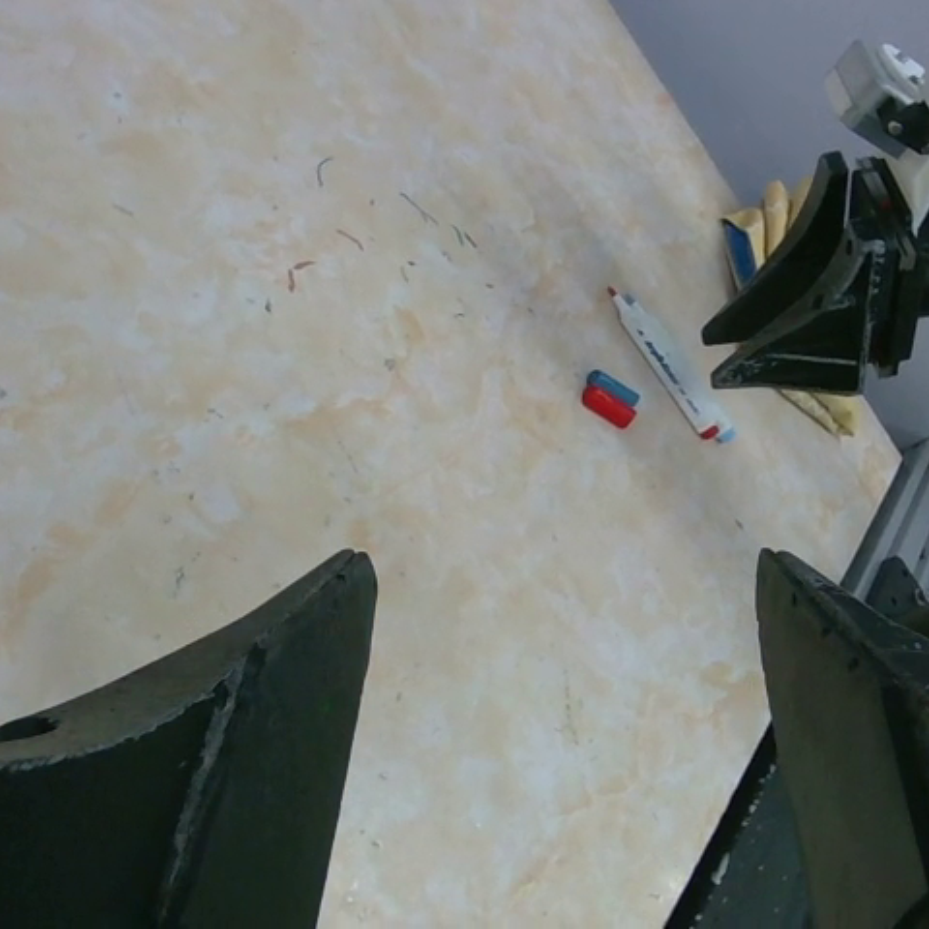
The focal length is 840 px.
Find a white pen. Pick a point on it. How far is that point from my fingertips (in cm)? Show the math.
Where the fingertips would meet: at (563, 573), depth ≈ 14.9 cm
White pen: at (689, 391), depth ≈ 52.8 cm
Ahead = object depth − fingertip depth = 52.8 − 14.9 = 37.9 cm
Right of the fingertips ≈ 8.0 cm
Down from the fingertips ≈ -6.5 cm
Straight-line distance = √(ahead² + right² + down²) = √(37.9² + 8.0² + (-6.5)²) = 39.3 cm
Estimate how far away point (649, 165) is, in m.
0.629
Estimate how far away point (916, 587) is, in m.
0.626
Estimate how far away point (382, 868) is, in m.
0.281
